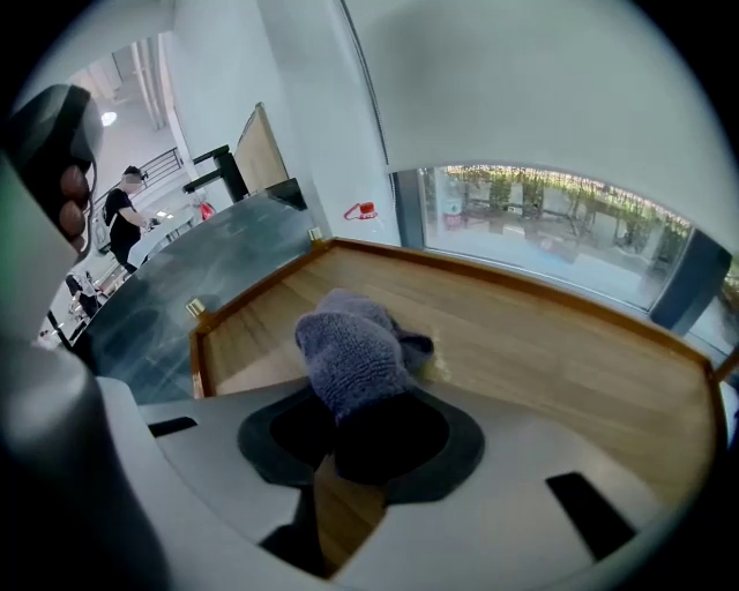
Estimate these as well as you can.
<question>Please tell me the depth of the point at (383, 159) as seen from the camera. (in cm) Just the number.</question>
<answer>40.6</answer>
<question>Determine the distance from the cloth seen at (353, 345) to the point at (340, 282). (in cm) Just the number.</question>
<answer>16.1</answer>
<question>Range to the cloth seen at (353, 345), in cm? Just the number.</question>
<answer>8.1</answer>
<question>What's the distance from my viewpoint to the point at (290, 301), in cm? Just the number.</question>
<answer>22.0</answer>
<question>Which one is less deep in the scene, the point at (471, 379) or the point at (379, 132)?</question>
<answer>point at (471, 379)</answer>
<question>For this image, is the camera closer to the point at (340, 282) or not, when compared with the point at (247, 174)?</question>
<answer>yes</answer>
